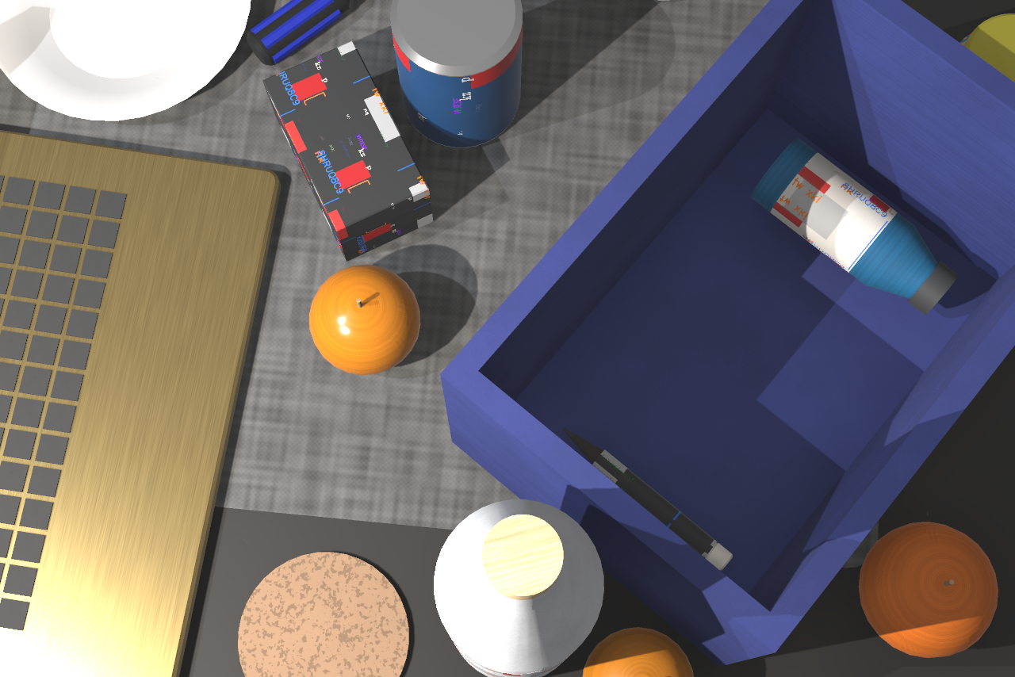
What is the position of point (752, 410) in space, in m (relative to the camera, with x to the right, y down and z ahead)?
(0.144, 0.042, 0.846)

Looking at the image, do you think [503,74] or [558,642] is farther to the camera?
[503,74]

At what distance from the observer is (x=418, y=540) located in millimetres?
828

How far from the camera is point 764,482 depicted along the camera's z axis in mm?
835

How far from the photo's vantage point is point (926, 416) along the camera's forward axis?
675 mm

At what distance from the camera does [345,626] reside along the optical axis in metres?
0.812

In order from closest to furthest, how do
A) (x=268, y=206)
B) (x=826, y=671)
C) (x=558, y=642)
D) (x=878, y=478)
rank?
1. (x=558, y=642)
2. (x=878, y=478)
3. (x=826, y=671)
4. (x=268, y=206)

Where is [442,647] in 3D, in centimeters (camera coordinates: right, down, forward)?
(-3.7, 17.5, 81.3)

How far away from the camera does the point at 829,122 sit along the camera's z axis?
855 millimetres

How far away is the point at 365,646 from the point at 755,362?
11.08 inches

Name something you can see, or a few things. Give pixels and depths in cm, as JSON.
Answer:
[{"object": "can", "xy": [458, 66], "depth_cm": 78.6}, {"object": "box", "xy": [350, 150], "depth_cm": 82.9}]

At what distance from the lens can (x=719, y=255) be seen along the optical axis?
2.856 feet

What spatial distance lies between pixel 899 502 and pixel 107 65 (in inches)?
21.78

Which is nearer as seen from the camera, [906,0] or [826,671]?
[826,671]

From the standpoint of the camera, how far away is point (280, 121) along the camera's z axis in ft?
2.834

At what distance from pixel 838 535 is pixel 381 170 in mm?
337

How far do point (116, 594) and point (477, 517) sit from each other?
0.907 ft

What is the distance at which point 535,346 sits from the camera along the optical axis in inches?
30.46
